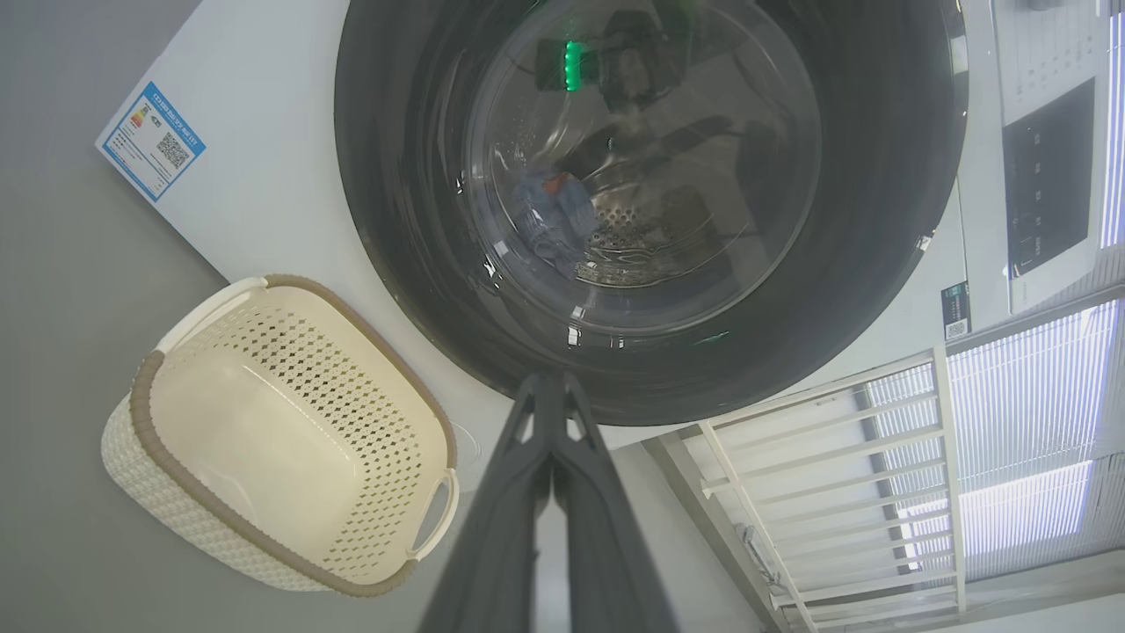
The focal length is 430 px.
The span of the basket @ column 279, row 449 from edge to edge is 28.3 centimeters.
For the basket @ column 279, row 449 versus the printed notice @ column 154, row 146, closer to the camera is the printed notice.
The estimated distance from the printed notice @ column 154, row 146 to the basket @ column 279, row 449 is 32.9 centimeters.
